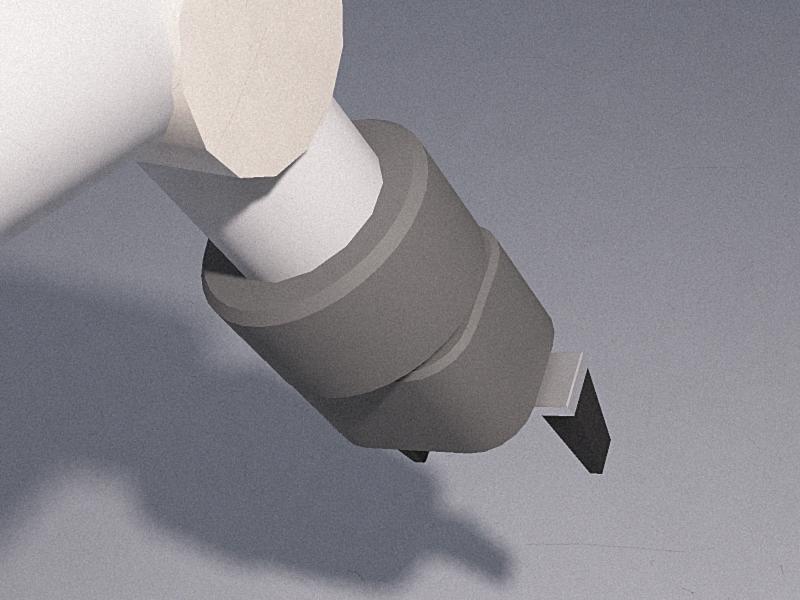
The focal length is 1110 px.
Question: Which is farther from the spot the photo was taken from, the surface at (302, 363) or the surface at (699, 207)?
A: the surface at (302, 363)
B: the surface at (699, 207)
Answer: B

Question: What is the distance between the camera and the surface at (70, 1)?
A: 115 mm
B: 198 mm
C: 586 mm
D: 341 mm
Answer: B

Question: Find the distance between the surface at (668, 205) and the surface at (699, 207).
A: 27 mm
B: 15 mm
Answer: A

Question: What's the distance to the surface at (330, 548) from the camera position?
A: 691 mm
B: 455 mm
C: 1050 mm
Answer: A

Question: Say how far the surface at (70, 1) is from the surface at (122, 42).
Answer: 13 mm

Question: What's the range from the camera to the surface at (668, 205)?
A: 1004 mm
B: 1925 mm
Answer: A

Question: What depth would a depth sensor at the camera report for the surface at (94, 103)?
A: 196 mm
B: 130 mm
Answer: A

